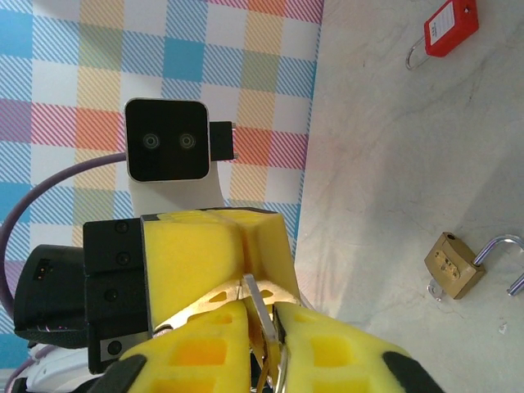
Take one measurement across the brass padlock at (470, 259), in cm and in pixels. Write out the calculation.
True size ≈ 4.7 cm
Opposite edges: (449, 232), (483, 275)
Size in pixels = √((483 - 449)² + (275 - 232)²) = 55 px
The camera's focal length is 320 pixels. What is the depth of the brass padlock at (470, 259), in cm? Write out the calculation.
Depth = focal length · true size / size in pixels = 320 · 4.7 / 55 = 27.3 cm
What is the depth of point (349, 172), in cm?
52.6
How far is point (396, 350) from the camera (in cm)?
6.5
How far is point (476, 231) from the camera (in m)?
0.283
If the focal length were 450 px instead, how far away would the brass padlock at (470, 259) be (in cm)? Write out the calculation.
Depth = focal length · true size / size in pixels = 450 · 4.7 / 55 = 38.5 cm
